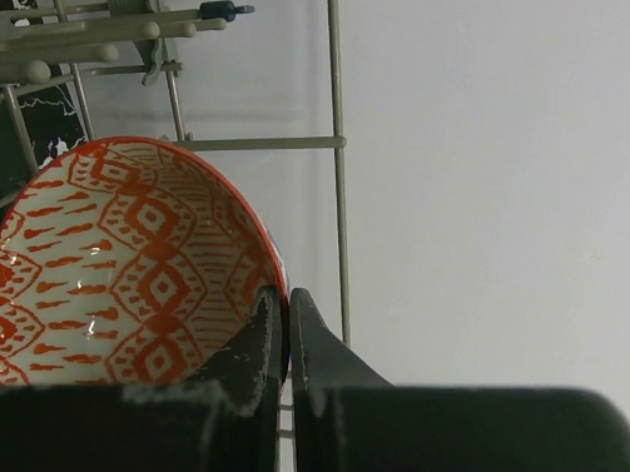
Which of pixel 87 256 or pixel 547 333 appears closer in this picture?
pixel 87 256

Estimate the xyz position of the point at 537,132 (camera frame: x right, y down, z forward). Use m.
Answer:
(0.108, -0.051, 0.243)

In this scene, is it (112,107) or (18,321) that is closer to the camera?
(18,321)

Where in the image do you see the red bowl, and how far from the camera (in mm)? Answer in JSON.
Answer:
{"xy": [120, 263], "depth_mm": 186}

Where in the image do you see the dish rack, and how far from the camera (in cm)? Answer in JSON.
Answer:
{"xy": [258, 143], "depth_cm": 24.2}

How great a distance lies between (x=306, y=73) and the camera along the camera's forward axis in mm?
245

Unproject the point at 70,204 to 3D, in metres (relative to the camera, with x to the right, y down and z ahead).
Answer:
(-0.089, -0.011, 0.173)

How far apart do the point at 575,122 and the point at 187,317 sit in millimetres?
199

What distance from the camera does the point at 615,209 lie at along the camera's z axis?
0.848ft

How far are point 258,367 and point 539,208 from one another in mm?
225

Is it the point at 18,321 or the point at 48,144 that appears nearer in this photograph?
the point at 18,321

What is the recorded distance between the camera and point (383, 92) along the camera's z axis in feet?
0.803

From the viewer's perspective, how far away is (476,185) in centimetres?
26.5

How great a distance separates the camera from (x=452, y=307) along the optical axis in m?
0.314

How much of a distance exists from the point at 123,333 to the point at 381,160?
15.7 cm

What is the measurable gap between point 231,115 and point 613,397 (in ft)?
1.004

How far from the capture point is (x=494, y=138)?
24.8cm

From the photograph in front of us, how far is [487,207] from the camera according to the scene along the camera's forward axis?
0.887ft

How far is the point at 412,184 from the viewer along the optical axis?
0.271m
